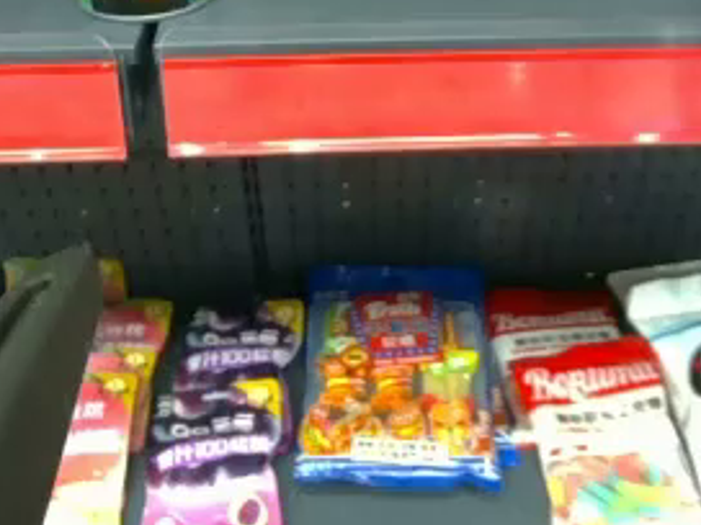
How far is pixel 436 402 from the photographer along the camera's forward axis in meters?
0.697

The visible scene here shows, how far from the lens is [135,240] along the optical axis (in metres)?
0.810

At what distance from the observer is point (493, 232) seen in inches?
31.86

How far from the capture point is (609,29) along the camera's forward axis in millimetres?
363

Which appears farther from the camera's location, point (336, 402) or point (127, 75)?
point (336, 402)

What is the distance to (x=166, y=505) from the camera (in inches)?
25.53

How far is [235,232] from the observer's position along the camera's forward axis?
805 mm

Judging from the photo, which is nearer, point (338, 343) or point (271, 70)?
point (271, 70)

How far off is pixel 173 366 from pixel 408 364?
0.210 m

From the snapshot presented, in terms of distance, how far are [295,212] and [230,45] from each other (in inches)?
16.80

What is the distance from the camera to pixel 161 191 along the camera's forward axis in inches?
30.71

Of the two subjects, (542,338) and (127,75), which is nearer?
(127,75)

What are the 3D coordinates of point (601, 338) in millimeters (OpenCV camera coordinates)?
(221, 68, 738)

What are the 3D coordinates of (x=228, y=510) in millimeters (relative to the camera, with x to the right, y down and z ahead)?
(-93, 190, 641)

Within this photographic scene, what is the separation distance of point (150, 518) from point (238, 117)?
39.5 cm

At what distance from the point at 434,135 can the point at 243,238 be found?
46.4 centimetres

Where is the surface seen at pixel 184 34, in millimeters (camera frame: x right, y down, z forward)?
(-70, -96, 371)

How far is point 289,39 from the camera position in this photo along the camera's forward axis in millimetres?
361

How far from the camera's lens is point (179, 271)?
83.0 centimetres

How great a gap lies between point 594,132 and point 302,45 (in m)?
0.128

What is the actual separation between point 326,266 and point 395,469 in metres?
0.233
